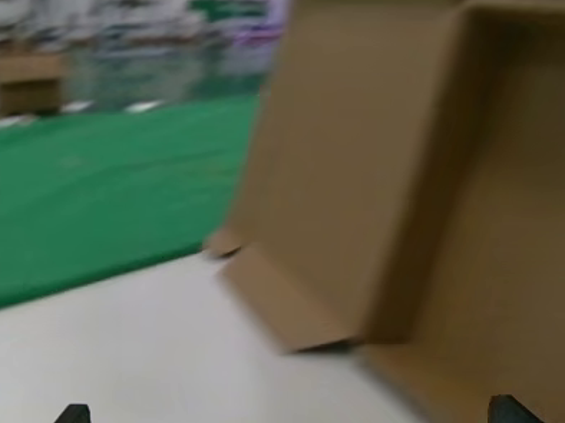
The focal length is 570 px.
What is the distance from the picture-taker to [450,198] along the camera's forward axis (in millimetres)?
388

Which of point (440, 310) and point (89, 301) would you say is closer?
point (440, 310)

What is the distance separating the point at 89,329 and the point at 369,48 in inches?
11.75

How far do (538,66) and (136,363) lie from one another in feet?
1.07

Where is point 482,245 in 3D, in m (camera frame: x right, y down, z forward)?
(0.129, 0.022, 0.376)

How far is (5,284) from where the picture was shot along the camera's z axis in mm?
465

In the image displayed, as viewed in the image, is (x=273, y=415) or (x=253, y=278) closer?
(x=273, y=415)

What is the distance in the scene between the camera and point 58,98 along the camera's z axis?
3.87m

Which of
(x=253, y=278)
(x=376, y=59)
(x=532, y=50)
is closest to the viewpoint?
(x=532, y=50)

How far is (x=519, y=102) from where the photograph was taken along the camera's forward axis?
14.11 inches

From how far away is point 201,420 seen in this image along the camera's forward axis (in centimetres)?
34.3

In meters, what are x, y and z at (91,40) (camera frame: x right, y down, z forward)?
(-2.206, -1.965, 6.239)

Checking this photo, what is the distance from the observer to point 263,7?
7049 mm

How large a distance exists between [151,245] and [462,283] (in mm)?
298

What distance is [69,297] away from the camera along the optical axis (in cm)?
46.6

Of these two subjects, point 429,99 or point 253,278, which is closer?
point 429,99

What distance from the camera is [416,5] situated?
1.234 ft

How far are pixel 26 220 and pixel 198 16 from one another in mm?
6627

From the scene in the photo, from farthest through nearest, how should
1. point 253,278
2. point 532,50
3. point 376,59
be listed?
point 253,278 > point 376,59 > point 532,50

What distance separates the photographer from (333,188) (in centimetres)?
43.9

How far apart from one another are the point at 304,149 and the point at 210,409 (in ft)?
0.73

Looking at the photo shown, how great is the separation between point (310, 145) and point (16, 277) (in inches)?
10.90

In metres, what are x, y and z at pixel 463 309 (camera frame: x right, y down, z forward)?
(0.119, 0.064, 0.384)
